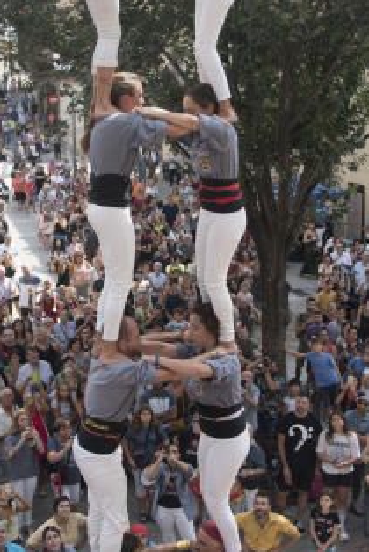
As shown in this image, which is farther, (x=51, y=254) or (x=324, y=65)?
(x=51, y=254)

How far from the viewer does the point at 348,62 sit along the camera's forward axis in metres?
12.9

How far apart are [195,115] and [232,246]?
0.89m

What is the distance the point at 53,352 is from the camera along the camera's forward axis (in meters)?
12.4

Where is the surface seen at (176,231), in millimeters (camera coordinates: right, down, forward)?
(-184, -1000, 20747)

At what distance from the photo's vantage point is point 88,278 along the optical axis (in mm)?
17172

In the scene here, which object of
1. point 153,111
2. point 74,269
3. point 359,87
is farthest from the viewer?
point 74,269

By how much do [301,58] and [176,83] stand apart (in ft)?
5.64

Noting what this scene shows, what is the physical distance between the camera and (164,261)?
17894mm

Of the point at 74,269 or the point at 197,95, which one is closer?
the point at 197,95

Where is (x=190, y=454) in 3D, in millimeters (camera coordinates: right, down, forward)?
(57, 1878, 10025)

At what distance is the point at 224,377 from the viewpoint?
6.05 meters

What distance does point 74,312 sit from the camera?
14.0 metres

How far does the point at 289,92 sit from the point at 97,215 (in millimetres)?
7734

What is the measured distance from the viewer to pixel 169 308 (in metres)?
14.0

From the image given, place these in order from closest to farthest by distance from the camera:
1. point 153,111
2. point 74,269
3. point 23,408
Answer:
point 153,111 < point 23,408 < point 74,269

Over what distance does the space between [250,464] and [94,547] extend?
12.1 ft

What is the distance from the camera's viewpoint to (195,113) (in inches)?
242

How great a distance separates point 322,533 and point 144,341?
378 centimetres

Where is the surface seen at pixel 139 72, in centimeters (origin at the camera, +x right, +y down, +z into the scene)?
(-61, -275, 1255)

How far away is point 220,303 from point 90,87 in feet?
22.7

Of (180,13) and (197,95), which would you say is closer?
(197,95)

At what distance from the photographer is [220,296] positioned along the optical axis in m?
6.18
